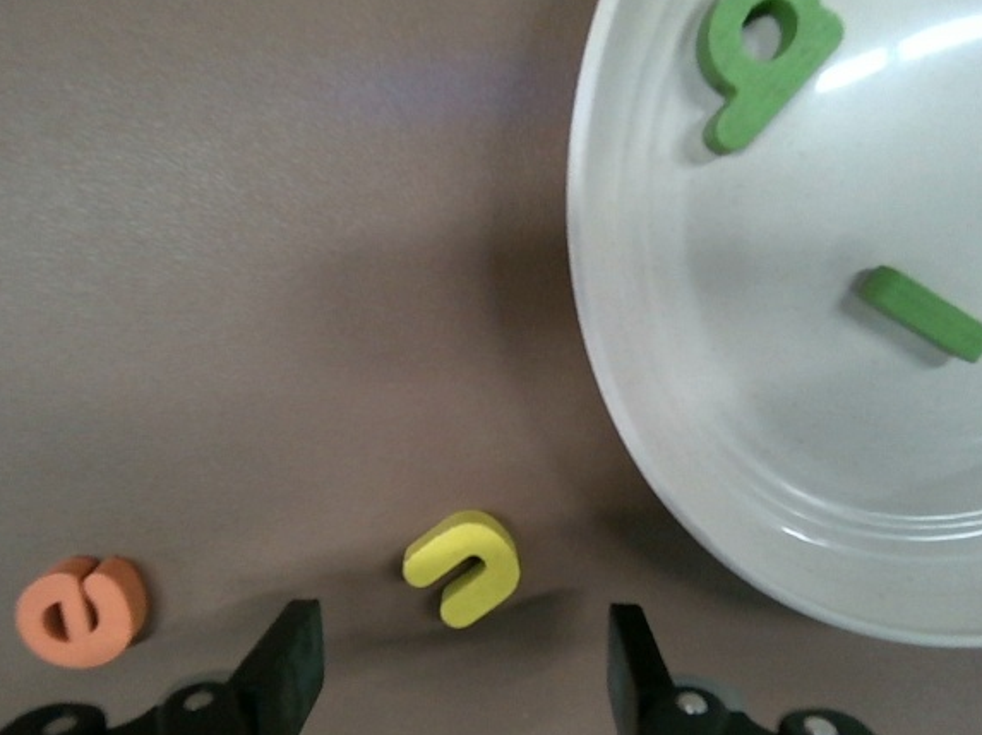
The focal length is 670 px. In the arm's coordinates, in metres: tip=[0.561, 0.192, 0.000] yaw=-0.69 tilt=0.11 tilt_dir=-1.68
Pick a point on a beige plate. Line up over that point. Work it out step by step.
Beige plate: at (782, 441)
Spot straight below the gripper: (469, 623)
Error right in the picture ≈ 0.076 m
Error up in the picture ≈ 0.047 m
Picture right, in the arm's axes = (cos(yaw), sin(yaw)) = (cos(-0.69), sin(-0.69)) = (0.771, -0.637)
Picture up, in the arm's axes = (-sin(yaw), cos(yaw)) = (0.637, 0.771)
Move = error right × picture right + error up × picture up = 0.076 × (0.771, -0.637) + 0.047 × (0.637, 0.771) = (0.089, -0.012) m
Target = tip + move = (0.561, 0.192) + (0.089, -0.012) = (0.650, 0.180) m
Length of the move = √(0.089² + (-0.012)²) = 0.090 m
Lined up to begin with (within 0.02 m)? 0.090 ≥ 0.02, so no
